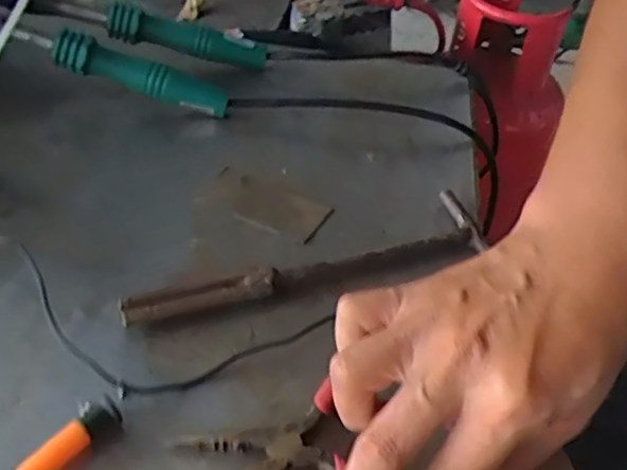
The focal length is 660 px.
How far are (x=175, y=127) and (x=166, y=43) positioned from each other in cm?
7.9

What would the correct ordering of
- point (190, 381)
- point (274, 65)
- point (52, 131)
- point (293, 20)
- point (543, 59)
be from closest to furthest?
point (190, 381)
point (52, 131)
point (274, 65)
point (293, 20)
point (543, 59)

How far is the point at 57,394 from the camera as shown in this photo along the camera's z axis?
1.049ft

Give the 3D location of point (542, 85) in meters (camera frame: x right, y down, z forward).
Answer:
(0.440, -0.287, 1.271)

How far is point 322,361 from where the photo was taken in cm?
35.0

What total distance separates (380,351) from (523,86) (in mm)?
1107

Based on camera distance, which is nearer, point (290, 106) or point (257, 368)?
point (257, 368)

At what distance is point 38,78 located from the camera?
47.9cm

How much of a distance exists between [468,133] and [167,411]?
0.323 m

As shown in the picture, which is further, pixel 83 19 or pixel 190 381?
pixel 83 19

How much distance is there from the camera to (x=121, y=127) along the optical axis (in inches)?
19.59

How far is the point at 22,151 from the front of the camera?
0.447 m

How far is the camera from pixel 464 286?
284 mm

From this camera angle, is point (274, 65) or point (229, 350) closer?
point (229, 350)

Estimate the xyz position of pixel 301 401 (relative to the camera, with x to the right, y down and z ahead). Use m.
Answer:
(-0.006, 0.083, 0.331)

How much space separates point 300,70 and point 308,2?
1.486ft

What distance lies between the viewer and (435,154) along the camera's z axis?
0.503 meters

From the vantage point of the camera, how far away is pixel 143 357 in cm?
34.0

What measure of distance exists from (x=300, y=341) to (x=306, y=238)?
86 millimetres

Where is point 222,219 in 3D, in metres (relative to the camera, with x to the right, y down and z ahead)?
(-0.058, -0.010, 0.422)

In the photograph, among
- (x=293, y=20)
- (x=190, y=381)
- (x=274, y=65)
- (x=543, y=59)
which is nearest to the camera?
(x=190, y=381)

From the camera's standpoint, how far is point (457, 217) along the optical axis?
0.434m

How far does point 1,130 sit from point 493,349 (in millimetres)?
358
